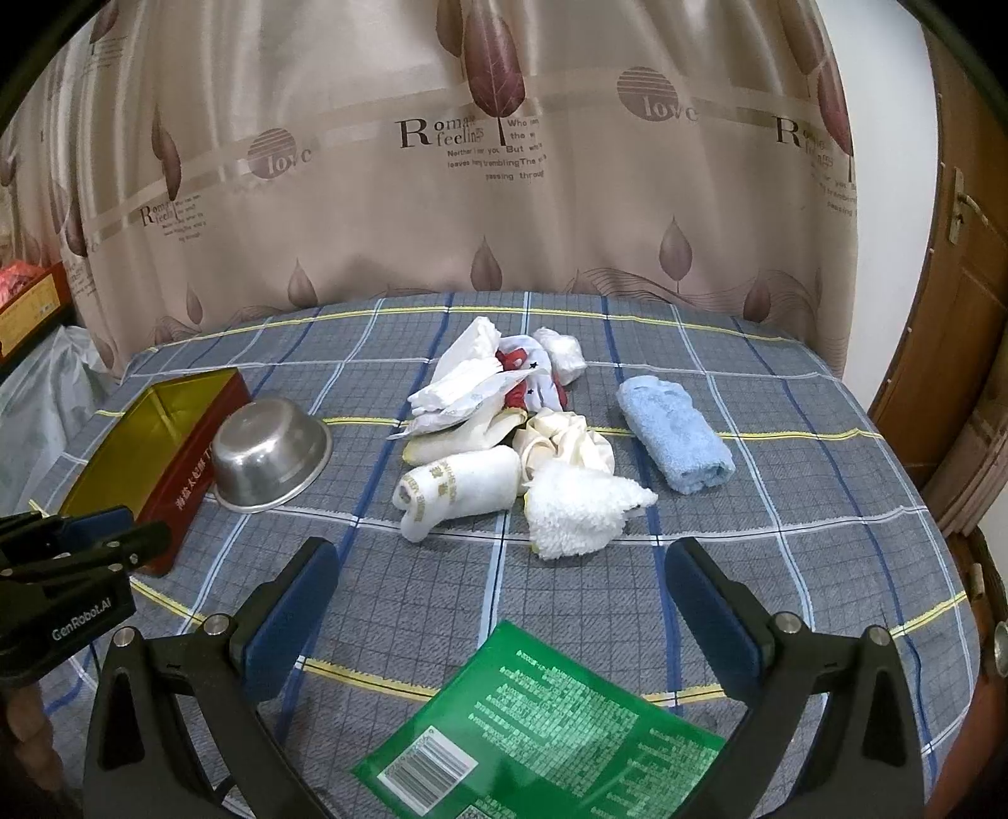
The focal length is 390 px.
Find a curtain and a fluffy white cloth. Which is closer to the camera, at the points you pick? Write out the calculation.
Curtain: at (504, 189), depth ≈ 41.5 cm
Fluffy white cloth: at (579, 511), depth ≈ 20.9 cm
Compare the depths: 20.9 < 41.5
Closer to the camera: fluffy white cloth
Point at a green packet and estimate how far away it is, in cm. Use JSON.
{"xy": [548, 738], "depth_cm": 10.6}
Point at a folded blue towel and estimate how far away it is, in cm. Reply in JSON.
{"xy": [674, 441], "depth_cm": 26.7}
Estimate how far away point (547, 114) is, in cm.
35.2
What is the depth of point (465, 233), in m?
0.474
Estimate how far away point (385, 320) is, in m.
0.500
